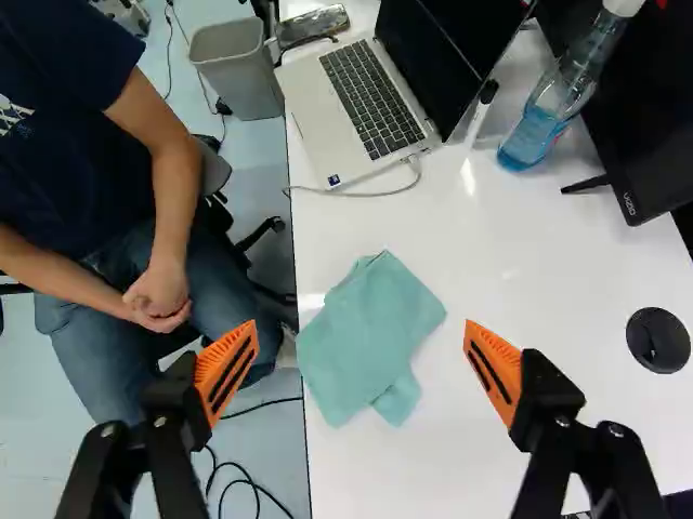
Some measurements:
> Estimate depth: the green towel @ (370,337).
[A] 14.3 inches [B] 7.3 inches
A
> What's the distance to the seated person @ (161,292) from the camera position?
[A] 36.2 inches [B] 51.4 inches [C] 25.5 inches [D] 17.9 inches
D
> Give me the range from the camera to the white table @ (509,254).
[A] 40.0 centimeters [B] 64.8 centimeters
A
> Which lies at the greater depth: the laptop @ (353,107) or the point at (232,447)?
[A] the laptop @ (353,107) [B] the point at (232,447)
B
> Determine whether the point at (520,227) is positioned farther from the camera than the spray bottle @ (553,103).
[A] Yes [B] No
A
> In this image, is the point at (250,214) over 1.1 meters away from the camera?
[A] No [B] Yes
B
